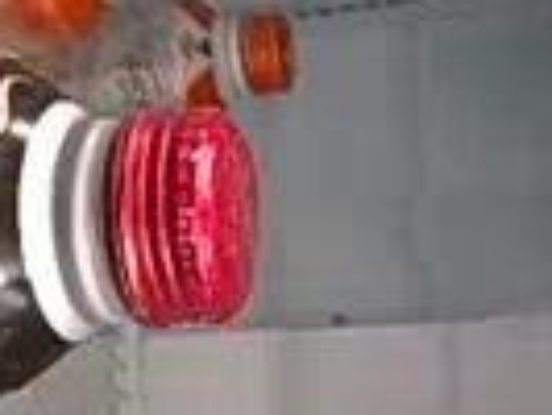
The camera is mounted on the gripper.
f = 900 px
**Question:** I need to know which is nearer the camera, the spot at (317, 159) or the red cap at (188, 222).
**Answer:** red cap at (188, 222)

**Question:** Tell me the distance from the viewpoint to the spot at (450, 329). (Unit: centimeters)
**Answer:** 50.9

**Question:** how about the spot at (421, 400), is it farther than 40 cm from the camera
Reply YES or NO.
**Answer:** YES

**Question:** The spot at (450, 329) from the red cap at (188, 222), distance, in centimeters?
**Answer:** 40.7

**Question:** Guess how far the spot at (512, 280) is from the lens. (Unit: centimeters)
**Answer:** 51.5

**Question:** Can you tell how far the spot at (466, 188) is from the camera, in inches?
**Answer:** 20.9

